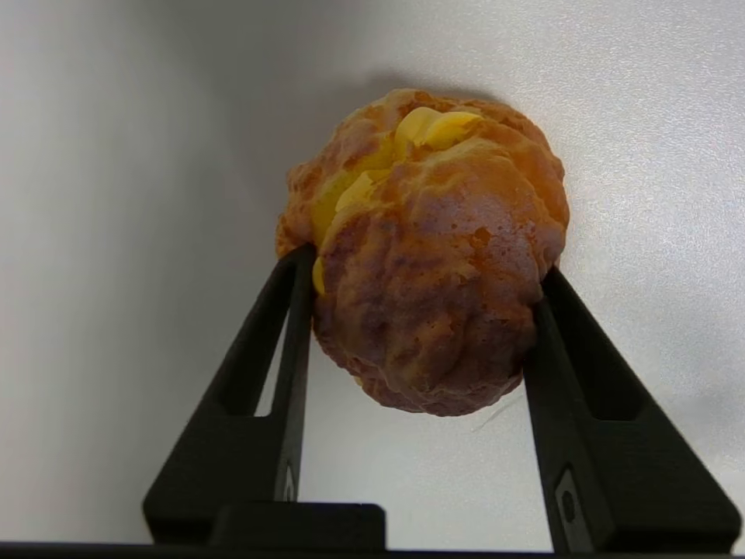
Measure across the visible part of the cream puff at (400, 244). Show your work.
True size ≈ 6.4 cm
Edges: (280, 217), (543, 277)
Size in the image = √((543 - 280)² + (277 - 217)²) = 270 px
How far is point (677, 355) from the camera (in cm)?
14.9
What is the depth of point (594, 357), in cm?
9.6
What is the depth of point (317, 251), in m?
0.12
